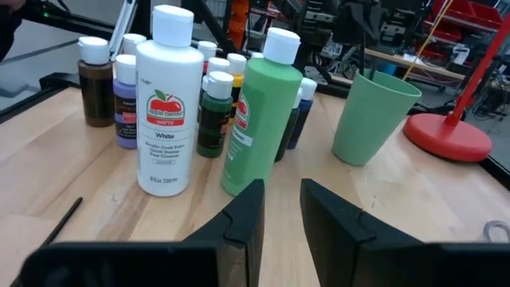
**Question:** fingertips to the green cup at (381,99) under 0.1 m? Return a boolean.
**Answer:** false

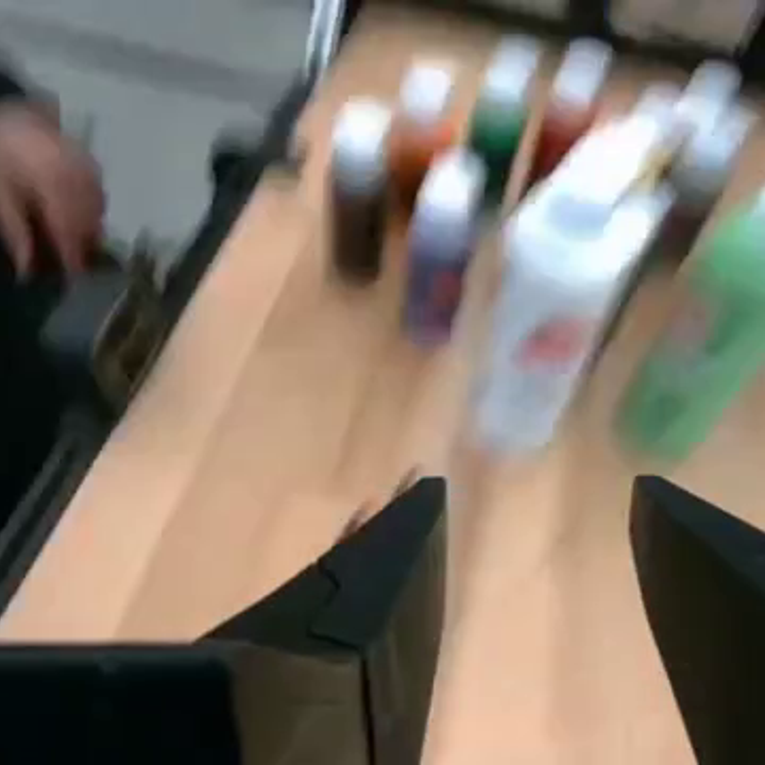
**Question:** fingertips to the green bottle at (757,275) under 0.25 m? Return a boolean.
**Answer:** true

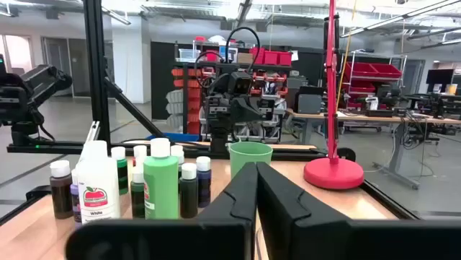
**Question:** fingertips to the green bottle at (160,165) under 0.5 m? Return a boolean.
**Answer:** true

